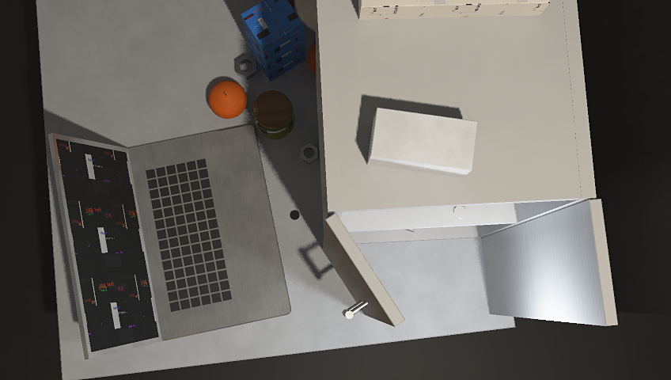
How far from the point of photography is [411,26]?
893 millimetres

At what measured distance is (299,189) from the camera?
4.786ft

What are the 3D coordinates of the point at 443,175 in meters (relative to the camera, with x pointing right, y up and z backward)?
(0.120, 0.016, -0.869)

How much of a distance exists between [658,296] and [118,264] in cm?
98.4

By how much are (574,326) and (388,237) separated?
2.853ft

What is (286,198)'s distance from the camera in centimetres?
145.6

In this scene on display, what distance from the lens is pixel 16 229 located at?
207.0 cm

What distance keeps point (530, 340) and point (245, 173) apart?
1.01 meters

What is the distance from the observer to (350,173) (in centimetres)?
86.9

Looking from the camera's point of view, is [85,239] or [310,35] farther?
[310,35]

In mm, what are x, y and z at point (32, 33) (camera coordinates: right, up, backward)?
(-829, 427, -2143)

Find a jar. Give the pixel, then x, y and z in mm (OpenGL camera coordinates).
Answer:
(273, 115), at (-109, 131, -1374)

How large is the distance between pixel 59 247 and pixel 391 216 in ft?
2.15

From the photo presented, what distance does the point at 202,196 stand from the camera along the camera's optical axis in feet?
4.73

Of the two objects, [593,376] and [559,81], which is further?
[593,376]

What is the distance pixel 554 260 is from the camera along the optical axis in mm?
1016

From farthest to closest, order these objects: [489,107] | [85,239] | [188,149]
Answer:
[188,149], [85,239], [489,107]

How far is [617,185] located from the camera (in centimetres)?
160.0
